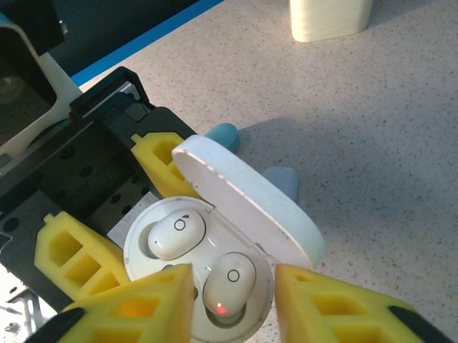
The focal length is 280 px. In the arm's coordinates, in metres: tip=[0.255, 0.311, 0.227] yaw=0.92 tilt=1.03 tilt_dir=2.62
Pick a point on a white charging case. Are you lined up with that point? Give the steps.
White charging case: at (252, 219)
Spot straight below the gripper: (234, 278)
Gap right in the image ≈ 0.009 m
Gap up in the image ≈ 0.014 m
Image right, in the arm's axes = (cos(yaw), sin(yaw)) = (cos(0.92), sin(0.92)) = (0.606, 0.796)
Image up, in the arm's axes = (-sin(yaw), cos(yaw)) = (-0.796, 0.606)
Move = gap right × image right + gap up × image up = 0.009 × (0.606, 0.796) + 0.014 × (-0.796, 0.606) = (-0.006, 0.016) m
Goal = tip + move = (0.255, 0.311) + (-0.006, 0.016) = (0.249, 0.327) m
Length of the move = √((-0.006)² + 0.016²) = 0.017 m
Lined up (within 0.02 m)? 0.017 < 0.02, so yes
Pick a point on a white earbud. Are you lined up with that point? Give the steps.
White earbud: at (177, 234)
Spot straight below the gripper: (234, 278)
Gap right in the image ≈ -0.019 m
Gap up in the image ≈ 0.015 m
Image right, in the arm's axes = (cos(yaw), sin(yaw)) = (cos(0.92), sin(0.92)) = (0.606, 0.796)
Image up, in the arm's axes = (-sin(yaw), cos(yaw)) = (-0.796, 0.606)
Move = gap right × image right + gap up × image up = -0.019 × (0.606, 0.796) + 0.015 × (-0.796, 0.606) = (-0.023, -0.006) m
Goal = tip + move = (0.255, 0.311) + (-0.023, -0.006) = (0.232, 0.305) m
Length of the move = √((-0.023)² + (-0.006)²) = 0.024 m
Lined up (within 0.02 m)? 0.024 ≥ 0.02, so no
